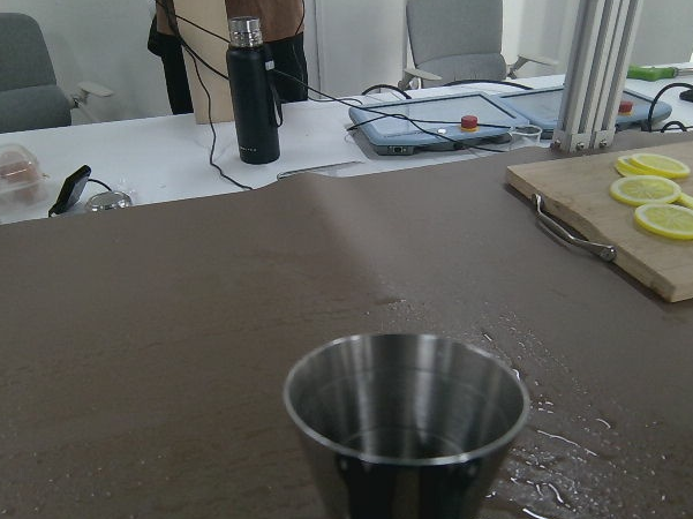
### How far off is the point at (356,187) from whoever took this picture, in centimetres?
It's 58.2 cm away.

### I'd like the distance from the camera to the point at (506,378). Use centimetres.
About 17.4 cm from the camera.

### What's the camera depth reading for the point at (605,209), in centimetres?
Somewhere near 48.5 cm.

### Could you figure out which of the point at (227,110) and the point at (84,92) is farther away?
The point at (84,92) is further away.

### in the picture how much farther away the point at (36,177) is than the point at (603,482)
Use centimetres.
54.1 cm more distance.

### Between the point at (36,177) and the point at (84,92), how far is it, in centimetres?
Roughly 136.4 cm in a straight line.

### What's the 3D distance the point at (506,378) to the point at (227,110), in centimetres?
Just about 104.3 cm.

